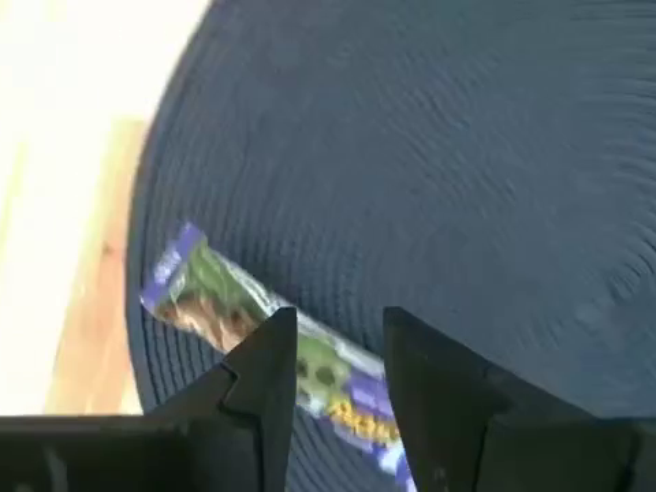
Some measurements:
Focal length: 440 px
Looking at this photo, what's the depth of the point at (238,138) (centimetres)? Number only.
18.0

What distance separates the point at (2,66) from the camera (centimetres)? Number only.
18.9

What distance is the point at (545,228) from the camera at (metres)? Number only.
0.169

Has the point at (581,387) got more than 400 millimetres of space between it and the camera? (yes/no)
no

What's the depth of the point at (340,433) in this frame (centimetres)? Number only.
16.5

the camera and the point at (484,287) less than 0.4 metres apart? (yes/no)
yes

